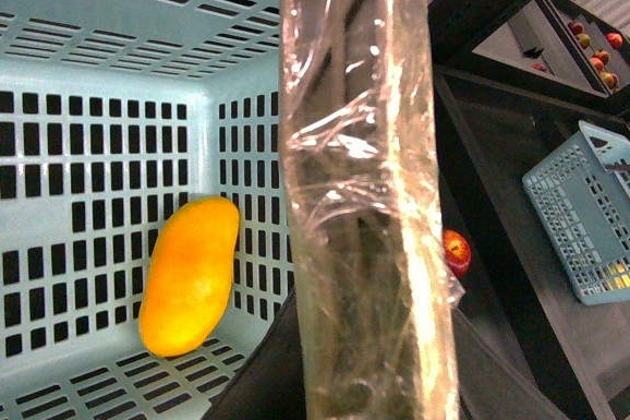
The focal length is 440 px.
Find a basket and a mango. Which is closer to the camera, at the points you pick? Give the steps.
Basket: pixel (98, 27), depth: about 23.0 cm
Mango: pixel (190, 276), depth: about 30.1 cm
Compare the depths: 23.0 < 30.1
Closer to the camera: basket
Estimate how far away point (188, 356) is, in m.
0.302
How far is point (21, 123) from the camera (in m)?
0.283
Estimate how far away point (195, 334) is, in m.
0.297
